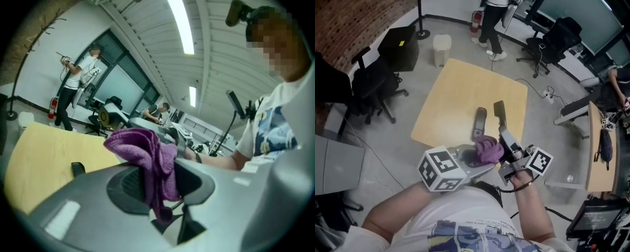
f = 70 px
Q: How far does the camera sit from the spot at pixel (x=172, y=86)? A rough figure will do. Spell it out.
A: two hundred ninety centimetres
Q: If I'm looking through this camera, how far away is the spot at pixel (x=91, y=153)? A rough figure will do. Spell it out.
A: thirty-three centimetres
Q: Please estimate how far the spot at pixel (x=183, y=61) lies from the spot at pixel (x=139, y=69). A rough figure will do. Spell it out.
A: one hundred fifty-six centimetres
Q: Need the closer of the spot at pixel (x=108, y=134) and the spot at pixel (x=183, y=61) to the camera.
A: the spot at pixel (x=183, y=61)
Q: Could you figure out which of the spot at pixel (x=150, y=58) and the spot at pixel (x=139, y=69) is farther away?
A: the spot at pixel (x=139, y=69)
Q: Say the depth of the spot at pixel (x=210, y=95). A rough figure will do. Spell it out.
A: two hundred centimetres
